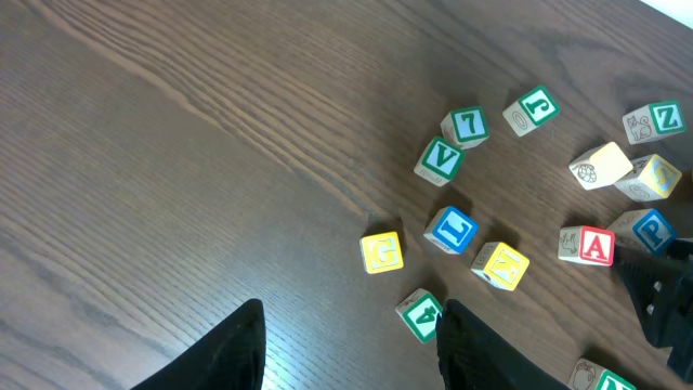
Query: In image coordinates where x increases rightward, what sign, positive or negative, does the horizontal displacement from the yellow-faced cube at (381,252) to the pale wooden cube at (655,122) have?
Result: Positive.
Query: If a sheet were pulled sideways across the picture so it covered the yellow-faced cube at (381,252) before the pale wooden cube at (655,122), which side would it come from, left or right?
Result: Left.
